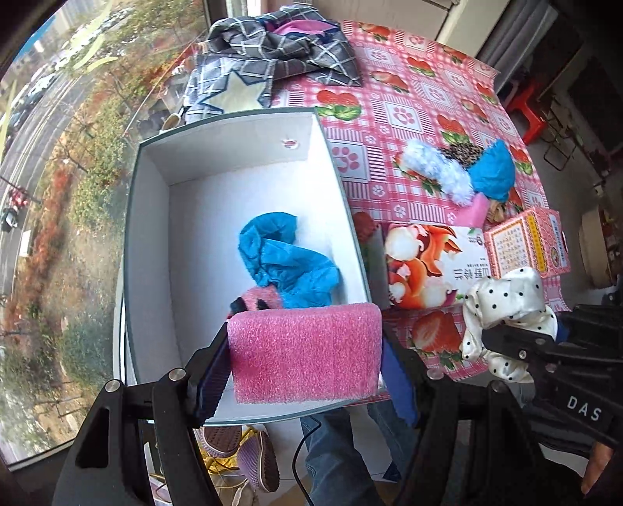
- Which is closest to the camera between the open white box at (x=249, y=132) and the pink foam block at (x=306, y=352)?
[a] the open white box
[b] the pink foam block
- b
- Which is further off, the blue crumpled cloth at (x=284, y=256) or the spot at (x=458, y=387)?
[a] the blue crumpled cloth at (x=284, y=256)
[b] the spot at (x=458, y=387)
- a
- camera to the spot at (x=164, y=199) distance pls
[a] 46.4cm
[b] 26.8cm
- b
- I'd like the distance from the camera to the spot at (x=373, y=132).
[a] 33.6cm
[b] 56.6cm
- a
- how far between the blue crumpled cloth at (x=284, y=256) and the open white box at (x=249, y=132)
[a] 33.4cm
[b] 22.5cm
[c] 15.2cm
- c
